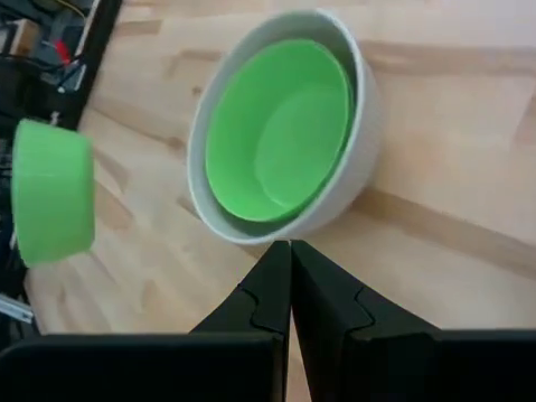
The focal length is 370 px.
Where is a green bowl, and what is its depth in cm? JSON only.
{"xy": [276, 140], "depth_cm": 28.0}
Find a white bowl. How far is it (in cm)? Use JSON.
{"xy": [313, 25], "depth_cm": 21.9}
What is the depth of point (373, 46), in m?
0.27
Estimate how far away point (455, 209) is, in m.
0.21
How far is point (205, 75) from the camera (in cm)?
41.7
